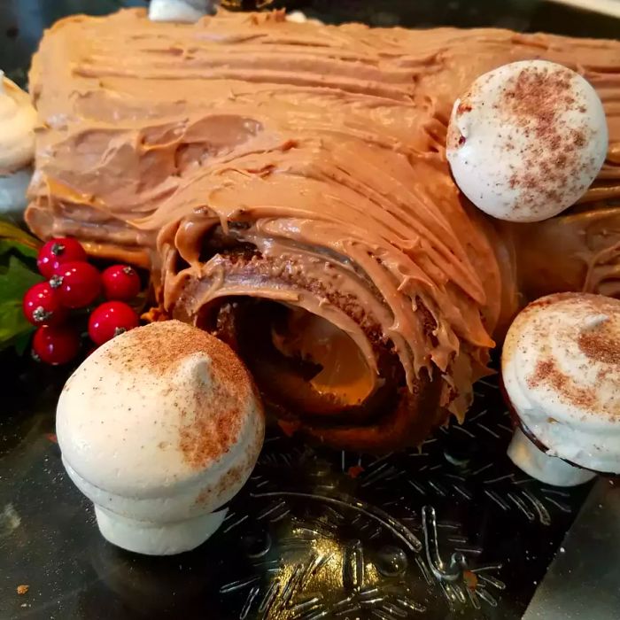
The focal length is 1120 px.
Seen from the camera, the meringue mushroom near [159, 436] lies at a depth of 212 mm.
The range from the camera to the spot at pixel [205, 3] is 283 mm.
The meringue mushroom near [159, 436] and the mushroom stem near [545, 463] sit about 88 mm from each other.
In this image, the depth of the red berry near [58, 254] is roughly 253 mm.
